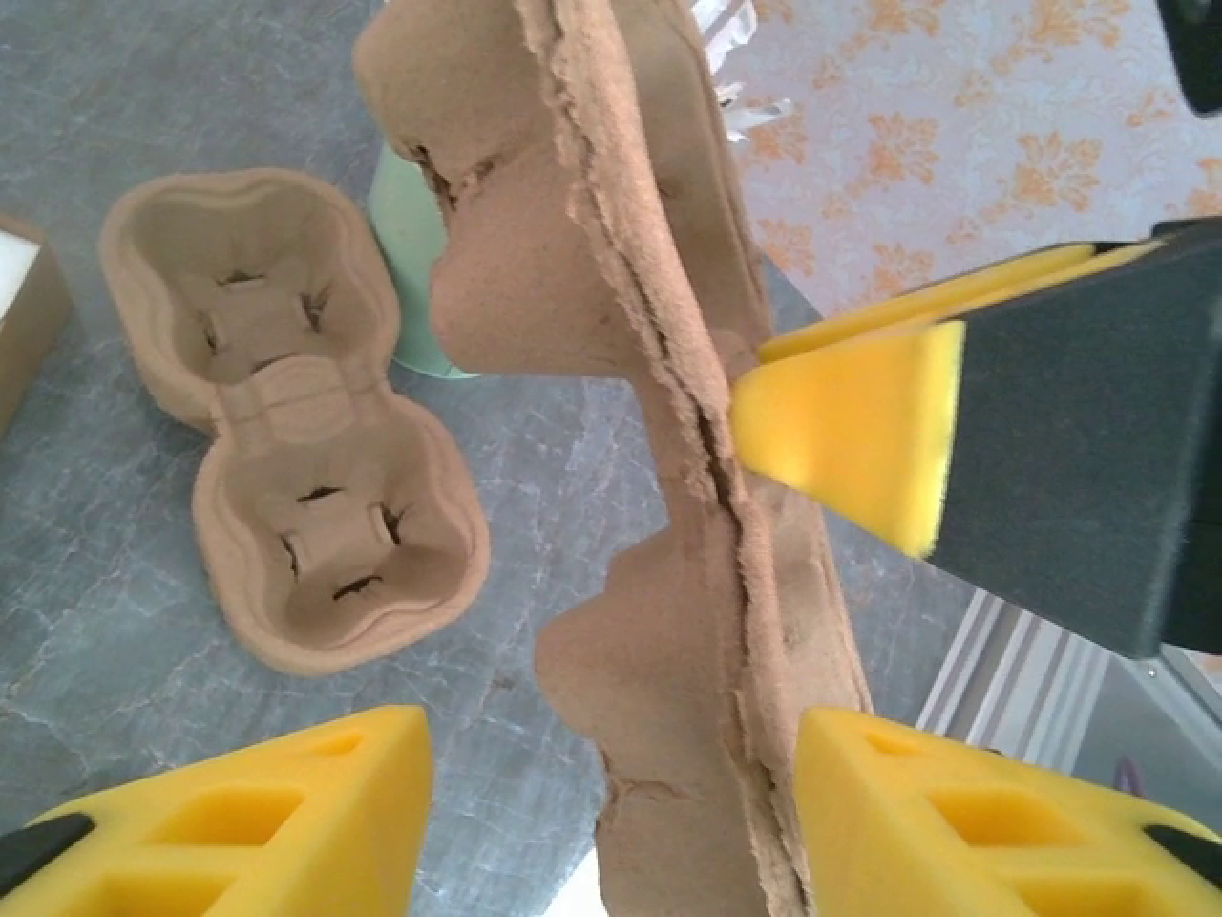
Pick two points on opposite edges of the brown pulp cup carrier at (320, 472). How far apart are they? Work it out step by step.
Real size ≈ 21.1 cm
Edge pixels: (219, 175), (383, 654)
Apparent size = √((383 − 219)² + (654 − 175)²) = 506 px
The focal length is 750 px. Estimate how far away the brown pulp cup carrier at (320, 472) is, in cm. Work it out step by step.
Distance = focal length × real size / apparent size = 750 × 21.1 / 506 = 31.3 cm
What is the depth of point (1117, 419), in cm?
9.9
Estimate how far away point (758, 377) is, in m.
0.131
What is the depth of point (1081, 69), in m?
0.422
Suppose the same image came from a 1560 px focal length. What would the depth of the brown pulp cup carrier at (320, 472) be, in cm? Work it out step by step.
Distance = focal length × real size / apparent size = 1560 × 21.1 / 506 = 65.1 cm
